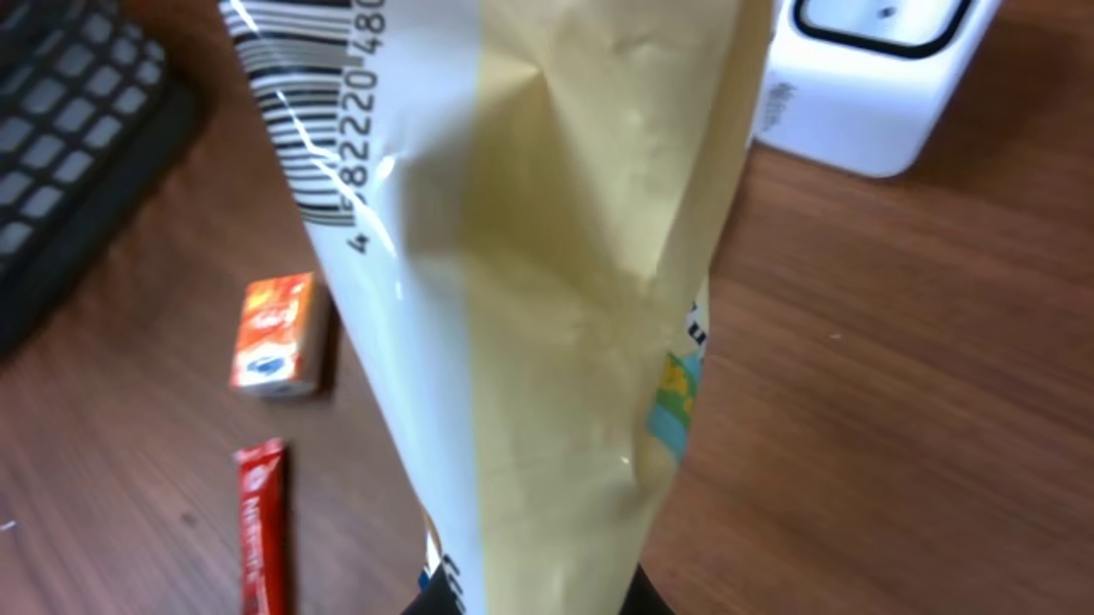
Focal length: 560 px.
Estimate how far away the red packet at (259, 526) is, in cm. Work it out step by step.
Real size ~ 2.7 cm
Edges: (239, 527), (283, 526)
Size in pixels = sqrt((283 - 239)**2 + (527 - 526)**2) = 44 px
Distance = focal length * real size / size in pixels = 560 * 2.7 / 44 = 34.4 cm
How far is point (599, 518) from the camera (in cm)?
6.8
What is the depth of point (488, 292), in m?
0.067
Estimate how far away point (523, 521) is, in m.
0.066
